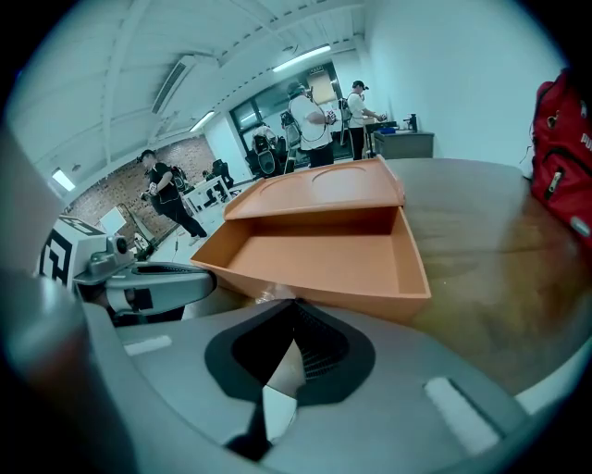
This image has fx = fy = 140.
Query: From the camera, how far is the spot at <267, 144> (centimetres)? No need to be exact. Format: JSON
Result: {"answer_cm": 222}
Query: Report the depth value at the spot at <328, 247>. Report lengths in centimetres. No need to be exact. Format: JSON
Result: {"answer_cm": 18}
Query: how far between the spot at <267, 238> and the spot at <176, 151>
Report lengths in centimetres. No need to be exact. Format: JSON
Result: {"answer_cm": 582}
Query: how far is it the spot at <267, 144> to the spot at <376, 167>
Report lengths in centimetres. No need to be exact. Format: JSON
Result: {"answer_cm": 259}
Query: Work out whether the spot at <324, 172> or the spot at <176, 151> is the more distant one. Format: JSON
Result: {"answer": "spot at <176, 151>"}
